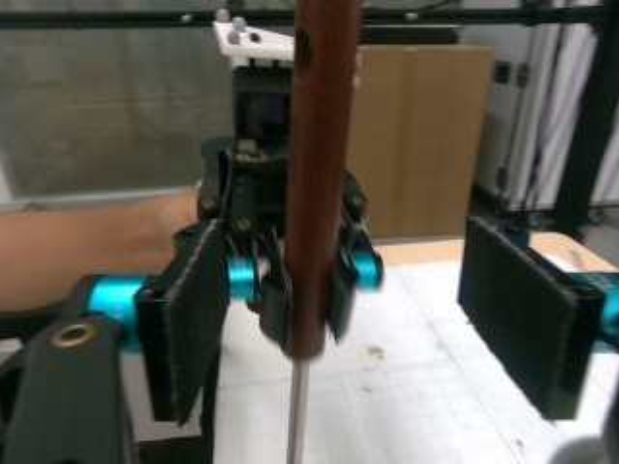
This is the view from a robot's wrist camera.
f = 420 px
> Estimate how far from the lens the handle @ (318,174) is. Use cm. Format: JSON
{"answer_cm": 12.8}
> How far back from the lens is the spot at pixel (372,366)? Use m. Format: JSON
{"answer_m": 0.446}
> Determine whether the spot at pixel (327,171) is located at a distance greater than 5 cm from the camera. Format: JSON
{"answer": true}
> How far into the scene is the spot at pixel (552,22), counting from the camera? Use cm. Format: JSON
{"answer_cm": 119.1}
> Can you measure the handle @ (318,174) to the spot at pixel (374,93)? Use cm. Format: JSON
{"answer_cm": 186.7}
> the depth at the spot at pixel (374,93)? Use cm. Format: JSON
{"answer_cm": 187.4}
